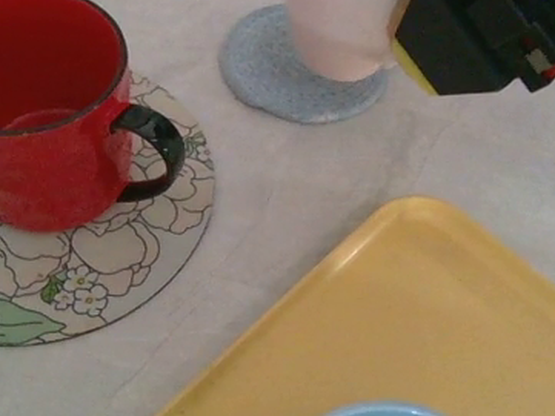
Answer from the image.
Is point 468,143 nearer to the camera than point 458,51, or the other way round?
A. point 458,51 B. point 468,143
A
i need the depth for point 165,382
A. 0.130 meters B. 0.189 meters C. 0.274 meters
C
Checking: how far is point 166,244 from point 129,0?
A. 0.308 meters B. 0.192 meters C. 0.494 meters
B
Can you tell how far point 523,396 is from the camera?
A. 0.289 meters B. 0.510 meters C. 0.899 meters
A
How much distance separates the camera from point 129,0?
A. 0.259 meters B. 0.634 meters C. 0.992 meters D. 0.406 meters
D
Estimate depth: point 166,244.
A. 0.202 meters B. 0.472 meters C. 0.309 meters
C
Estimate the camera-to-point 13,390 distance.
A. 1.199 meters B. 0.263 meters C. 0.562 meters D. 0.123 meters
B
